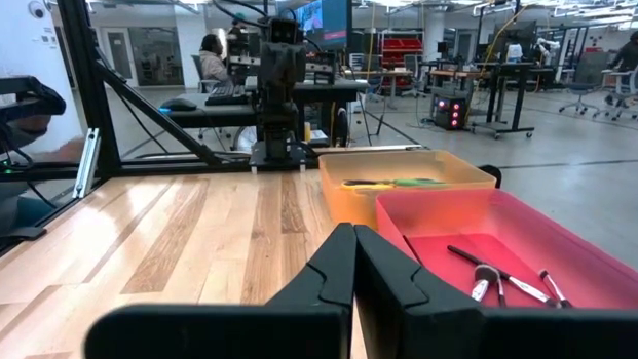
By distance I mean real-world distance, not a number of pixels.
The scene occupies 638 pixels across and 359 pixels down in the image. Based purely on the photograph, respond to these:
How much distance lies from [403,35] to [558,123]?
8.935 feet

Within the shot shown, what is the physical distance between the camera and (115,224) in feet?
1.695

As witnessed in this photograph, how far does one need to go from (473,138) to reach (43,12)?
4544 mm

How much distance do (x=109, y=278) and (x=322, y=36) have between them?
1010 millimetres

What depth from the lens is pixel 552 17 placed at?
490.7cm

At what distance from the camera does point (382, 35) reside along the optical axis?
4898 mm

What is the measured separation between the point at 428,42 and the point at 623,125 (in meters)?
3.165

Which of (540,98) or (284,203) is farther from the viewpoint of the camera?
(540,98)

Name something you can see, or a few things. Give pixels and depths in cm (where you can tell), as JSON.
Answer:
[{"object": "person", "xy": [213, 57]}, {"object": "monitor", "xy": [328, 13], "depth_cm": 108.2}]

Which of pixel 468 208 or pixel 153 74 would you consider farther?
pixel 153 74

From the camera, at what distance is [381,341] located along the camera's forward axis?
2.81 inches

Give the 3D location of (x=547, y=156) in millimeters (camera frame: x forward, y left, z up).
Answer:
(3539, -2468, 250)

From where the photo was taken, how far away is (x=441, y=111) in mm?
4815

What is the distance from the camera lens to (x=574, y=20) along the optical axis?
16.152 feet

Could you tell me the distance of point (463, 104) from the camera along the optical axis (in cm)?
459.9

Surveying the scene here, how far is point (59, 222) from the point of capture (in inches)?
20.53

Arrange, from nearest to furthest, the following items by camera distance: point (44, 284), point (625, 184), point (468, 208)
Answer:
point (44, 284) → point (468, 208) → point (625, 184)

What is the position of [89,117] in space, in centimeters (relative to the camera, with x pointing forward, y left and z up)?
(66.1, 45.6, 12.4)
